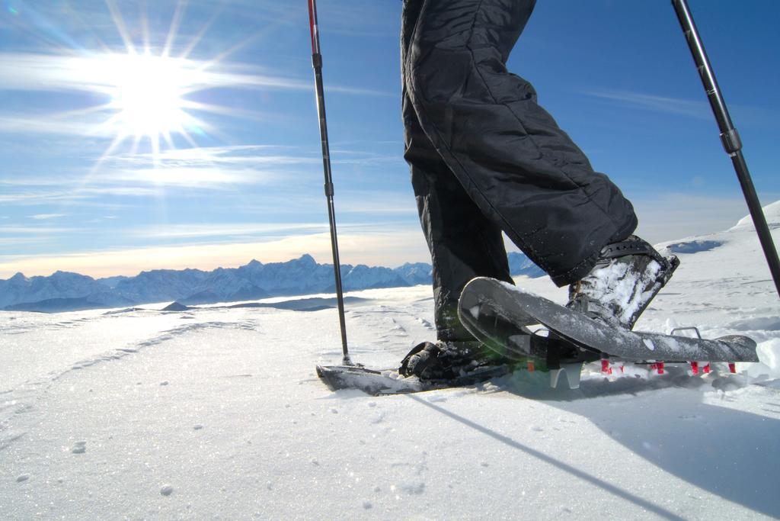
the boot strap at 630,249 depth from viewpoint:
40.6 inches.
